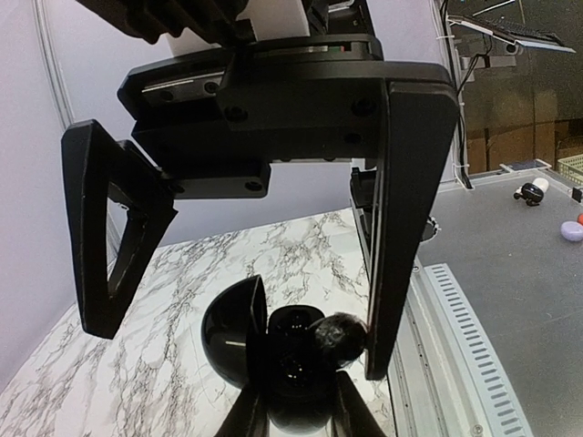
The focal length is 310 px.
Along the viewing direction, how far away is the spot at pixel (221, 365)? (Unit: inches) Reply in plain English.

Maybe 3.0 inches.

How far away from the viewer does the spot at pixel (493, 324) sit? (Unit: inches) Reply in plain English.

I'd say 12.3 inches.

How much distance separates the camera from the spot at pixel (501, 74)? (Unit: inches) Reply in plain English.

I'd say 75.1 inches.

